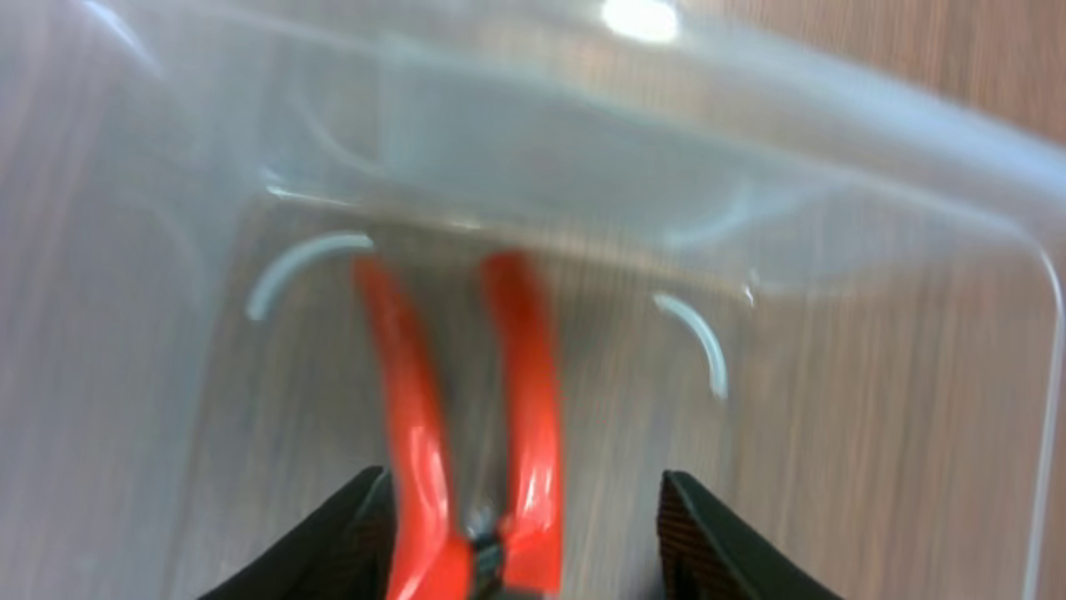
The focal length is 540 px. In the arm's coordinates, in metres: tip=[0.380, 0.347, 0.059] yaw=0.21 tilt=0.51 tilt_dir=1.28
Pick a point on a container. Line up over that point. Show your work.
Container: pixel (717, 174)
Spot straight below the gripper: (469, 418)
Gap right in the image ≈ 0.084 m
Gap up in the image ≈ 0.078 m
Image right, in the arm's axes = (cos(yaw), sin(yaw)) = (cos(0.21), sin(0.21)) = (0.978, 0.208)
Image up, in the arm's axes = (-sin(yaw), cos(yaw)) = (-0.208, 0.978)
Move = gap right × image right + gap up × image up = 0.084 × (0.978, 0.208) + 0.078 × (-0.208, 0.978) = (0.066, 0.094) m
Target = tip + move = (0.380, 0.347) + (0.066, 0.094) = (0.446, 0.441) m
Length of the move = √(0.066² + 0.094²) = 0.115 m
Lined up to begin with (within 0.02 m)? 0.115 ≥ 0.02, so no
